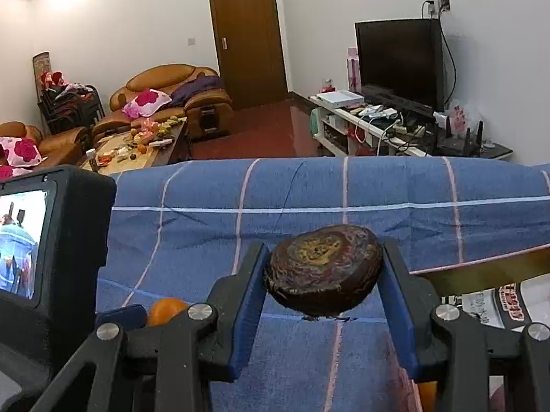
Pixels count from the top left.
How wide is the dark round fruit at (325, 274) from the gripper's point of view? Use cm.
3.9 centimeters.
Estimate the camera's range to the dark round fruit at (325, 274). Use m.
0.095 meters.
